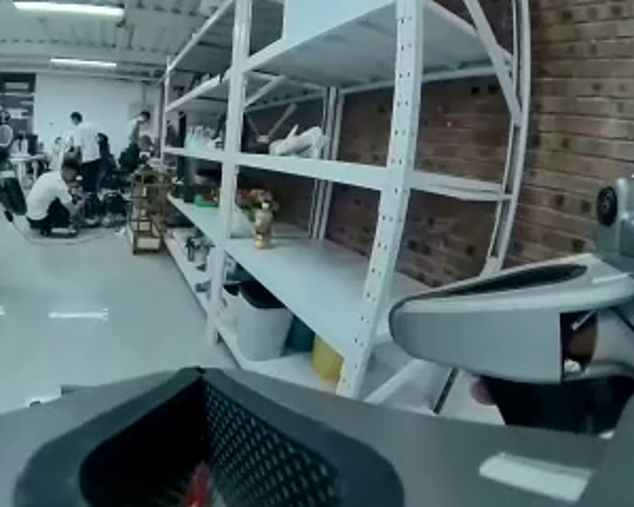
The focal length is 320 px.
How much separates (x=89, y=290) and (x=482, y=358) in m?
2.268

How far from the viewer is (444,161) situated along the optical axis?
131.0cm

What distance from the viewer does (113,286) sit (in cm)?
191.6

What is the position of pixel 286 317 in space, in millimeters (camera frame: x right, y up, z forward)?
(-114, -256, 1280)

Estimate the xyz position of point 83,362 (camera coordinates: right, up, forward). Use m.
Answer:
(-1.020, -0.544, 1.172)

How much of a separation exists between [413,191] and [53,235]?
3.204m

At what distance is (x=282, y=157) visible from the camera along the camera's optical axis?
102.4 cm

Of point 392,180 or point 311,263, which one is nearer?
point 392,180

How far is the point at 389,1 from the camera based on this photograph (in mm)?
616

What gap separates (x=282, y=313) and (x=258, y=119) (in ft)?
5.442

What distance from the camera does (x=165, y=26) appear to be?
11.569 feet

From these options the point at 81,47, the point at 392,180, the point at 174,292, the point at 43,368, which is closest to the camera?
the point at 392,180

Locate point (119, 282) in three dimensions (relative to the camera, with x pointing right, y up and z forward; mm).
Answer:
(-1387, -239, 1991)

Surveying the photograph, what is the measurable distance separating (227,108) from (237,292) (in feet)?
6.071

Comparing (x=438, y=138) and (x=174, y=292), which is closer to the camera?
(x=438, y=138)

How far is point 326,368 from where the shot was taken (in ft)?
4.193

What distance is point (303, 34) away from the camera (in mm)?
887

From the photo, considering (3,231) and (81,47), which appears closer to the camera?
(3,231)

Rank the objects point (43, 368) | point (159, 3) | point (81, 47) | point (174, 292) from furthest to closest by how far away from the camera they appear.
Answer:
point (81, 47)
point (159, 3)
point (174, 292)
point (43, 368)

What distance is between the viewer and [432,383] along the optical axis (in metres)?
1.320

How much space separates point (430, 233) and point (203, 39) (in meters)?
1.930

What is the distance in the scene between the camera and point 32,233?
2393 millimetres

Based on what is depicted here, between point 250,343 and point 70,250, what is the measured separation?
2179 mm
